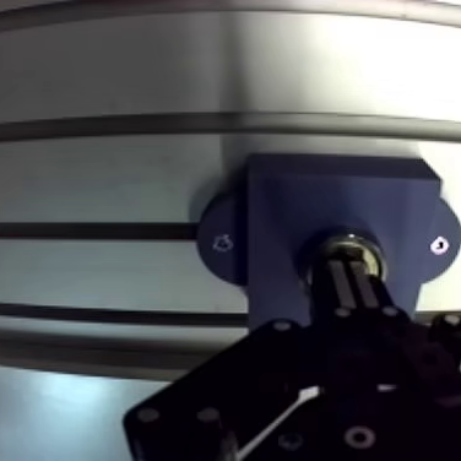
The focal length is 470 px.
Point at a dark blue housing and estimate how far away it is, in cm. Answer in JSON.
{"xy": [342, 196], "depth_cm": 17.6}
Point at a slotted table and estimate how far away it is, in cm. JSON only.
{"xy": [50, 160], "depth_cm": 19.2}
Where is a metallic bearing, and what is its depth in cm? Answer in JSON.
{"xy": [377, 259], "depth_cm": 18.0}
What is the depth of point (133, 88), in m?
0.178
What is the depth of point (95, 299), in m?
0.228
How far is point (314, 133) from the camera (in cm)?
18.9
